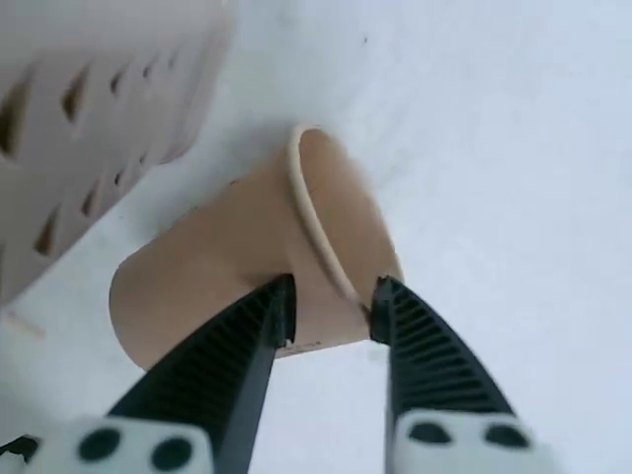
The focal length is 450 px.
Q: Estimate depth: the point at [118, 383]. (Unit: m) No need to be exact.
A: 0.23
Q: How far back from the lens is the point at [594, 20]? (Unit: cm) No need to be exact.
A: 15
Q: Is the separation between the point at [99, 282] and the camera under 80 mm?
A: No.
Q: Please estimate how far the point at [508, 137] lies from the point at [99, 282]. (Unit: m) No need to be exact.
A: 0.18
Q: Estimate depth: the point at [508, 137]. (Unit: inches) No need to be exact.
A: 7
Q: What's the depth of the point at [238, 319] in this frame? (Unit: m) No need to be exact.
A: 0.11
